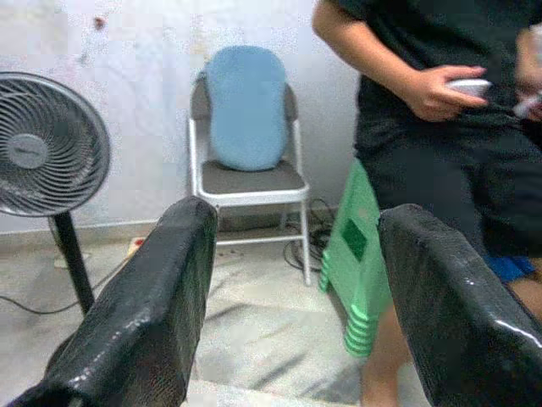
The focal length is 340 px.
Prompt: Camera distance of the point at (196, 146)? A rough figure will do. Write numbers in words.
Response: one hundred twenty-three centimetres

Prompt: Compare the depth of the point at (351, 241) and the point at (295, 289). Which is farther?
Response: the point at (295, 289)

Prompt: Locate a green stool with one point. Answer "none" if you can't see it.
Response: (359, 254)

